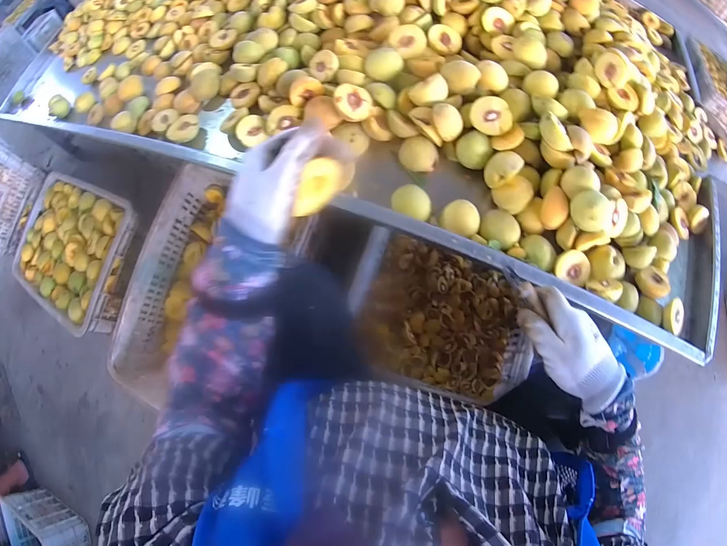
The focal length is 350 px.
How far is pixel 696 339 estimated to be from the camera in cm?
40.3

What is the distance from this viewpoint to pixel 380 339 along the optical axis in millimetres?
678

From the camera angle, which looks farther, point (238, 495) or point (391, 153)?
point (391, 153)

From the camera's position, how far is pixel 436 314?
715 millimetres

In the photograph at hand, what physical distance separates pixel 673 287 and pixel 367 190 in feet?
2.00

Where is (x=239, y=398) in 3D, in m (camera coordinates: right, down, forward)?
(-0.125, 0.123, 0.321)

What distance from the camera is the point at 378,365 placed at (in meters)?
0.63

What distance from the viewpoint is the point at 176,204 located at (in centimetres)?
74.1

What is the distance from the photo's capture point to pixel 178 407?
0.971 feet

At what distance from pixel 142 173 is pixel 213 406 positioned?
48.87 inches

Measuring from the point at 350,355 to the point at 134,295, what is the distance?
553 mm

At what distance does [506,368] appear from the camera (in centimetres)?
64.2

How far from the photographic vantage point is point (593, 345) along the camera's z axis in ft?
0.94

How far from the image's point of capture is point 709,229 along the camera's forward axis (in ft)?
1.47

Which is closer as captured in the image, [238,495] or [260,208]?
[238,495]

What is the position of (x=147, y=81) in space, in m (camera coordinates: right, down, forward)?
(-0.523, -0.467, 0.639)

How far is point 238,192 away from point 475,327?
581 mm

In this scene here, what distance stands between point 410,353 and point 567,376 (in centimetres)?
39.5

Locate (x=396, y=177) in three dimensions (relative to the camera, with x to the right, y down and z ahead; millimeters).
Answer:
(51, -149, 532)

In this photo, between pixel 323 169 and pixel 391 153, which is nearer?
pixel 323 169

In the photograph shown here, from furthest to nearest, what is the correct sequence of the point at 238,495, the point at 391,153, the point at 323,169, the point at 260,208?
the point at 391,153 > the point at 323,169 > the point at 260,208 > the point at 238,495

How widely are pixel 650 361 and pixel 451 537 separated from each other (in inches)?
26.13

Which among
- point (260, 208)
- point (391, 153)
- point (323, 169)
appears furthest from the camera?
point (391, 153)
